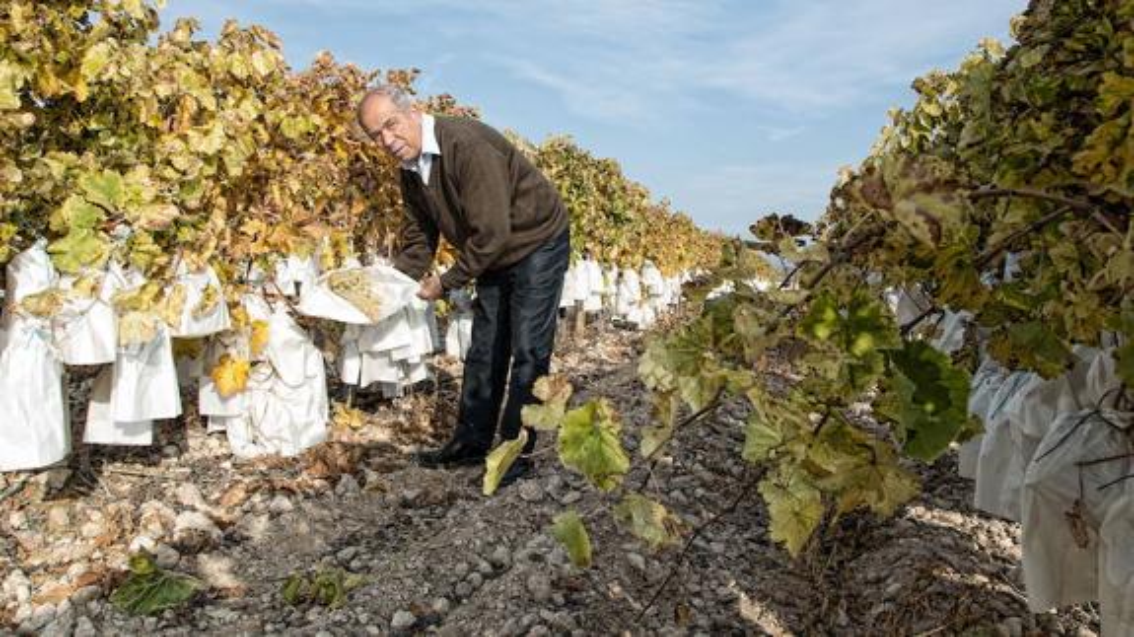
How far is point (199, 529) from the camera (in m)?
3.342
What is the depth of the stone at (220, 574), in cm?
307.0
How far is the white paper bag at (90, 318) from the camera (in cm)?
313.7
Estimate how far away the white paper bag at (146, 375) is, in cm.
336.1
